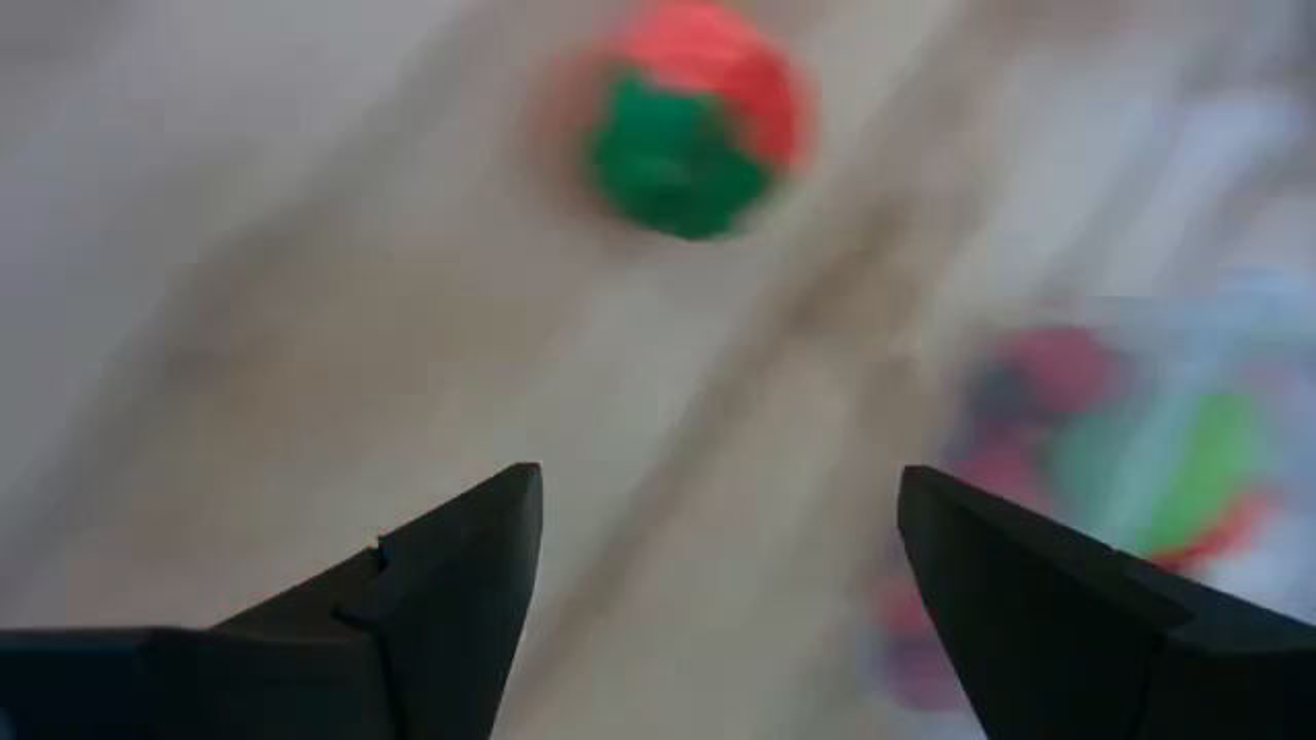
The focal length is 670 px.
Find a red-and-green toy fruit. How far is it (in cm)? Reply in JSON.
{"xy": [696, 126], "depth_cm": 11.6}
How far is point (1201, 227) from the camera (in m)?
0.287
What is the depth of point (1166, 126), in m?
0.258
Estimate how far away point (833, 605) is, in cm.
21.8
